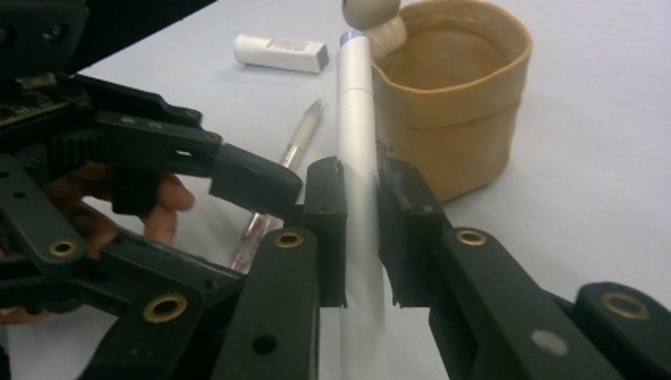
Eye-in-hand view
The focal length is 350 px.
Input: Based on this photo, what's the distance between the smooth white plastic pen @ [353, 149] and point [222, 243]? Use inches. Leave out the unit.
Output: 5.2
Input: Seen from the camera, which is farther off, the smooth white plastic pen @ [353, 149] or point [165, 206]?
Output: point [165, 206]
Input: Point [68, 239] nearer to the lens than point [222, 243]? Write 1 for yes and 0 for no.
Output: 1
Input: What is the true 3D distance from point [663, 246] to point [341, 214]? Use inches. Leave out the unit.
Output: 6.4
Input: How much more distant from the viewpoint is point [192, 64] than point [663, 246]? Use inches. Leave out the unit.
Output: 8.0
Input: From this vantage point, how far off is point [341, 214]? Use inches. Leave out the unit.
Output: 2.9
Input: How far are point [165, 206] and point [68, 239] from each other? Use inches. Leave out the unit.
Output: 3.2
